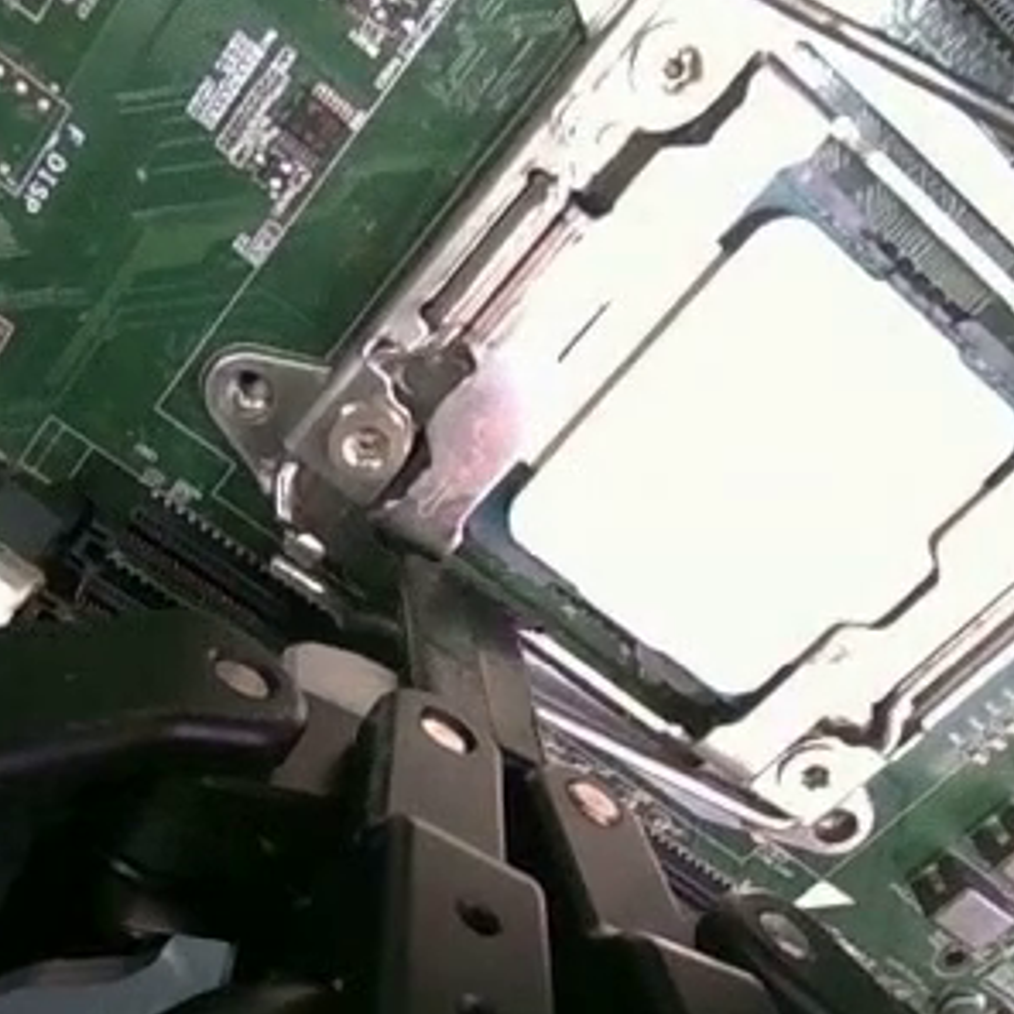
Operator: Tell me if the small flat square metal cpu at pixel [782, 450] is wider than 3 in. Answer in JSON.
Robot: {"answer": false}
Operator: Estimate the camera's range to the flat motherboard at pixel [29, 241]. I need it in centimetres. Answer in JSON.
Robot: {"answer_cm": 14.2}
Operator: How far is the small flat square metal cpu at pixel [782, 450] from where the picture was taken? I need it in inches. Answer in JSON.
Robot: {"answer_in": 5.7}
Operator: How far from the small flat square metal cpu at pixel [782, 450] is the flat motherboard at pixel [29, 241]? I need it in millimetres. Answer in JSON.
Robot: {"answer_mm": 83}
